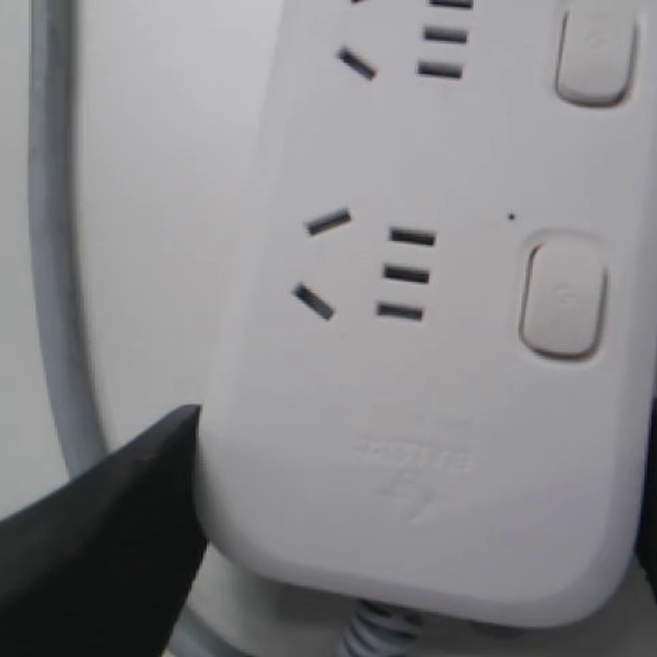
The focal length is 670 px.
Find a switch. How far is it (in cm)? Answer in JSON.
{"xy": [565, 290], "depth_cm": 10.4}
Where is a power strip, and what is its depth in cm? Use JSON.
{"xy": [424, 424], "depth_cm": 10.2}
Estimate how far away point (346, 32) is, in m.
0.114
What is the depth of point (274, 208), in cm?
10.9
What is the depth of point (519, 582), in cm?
9.8
